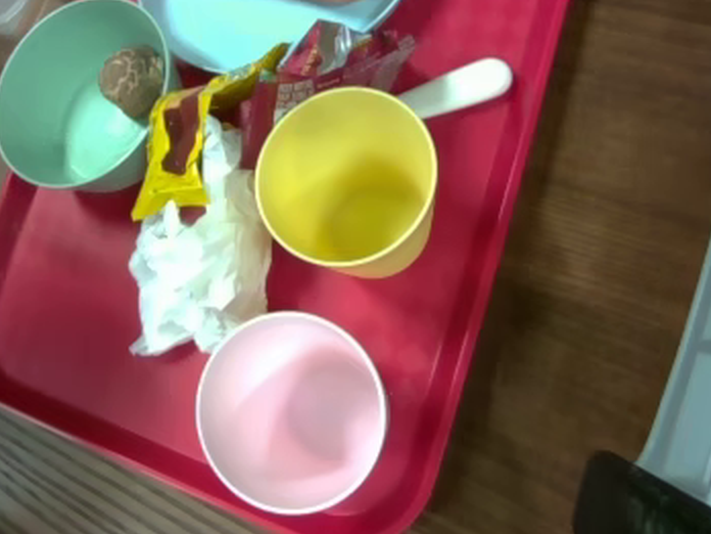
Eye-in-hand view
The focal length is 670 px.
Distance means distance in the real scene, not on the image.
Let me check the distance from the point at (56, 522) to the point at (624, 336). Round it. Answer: about 31cm
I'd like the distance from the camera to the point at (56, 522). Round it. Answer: about 36cm
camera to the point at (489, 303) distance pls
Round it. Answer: about 34cm
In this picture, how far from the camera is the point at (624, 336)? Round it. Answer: about 32cm
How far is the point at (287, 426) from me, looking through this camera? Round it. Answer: about 33cm
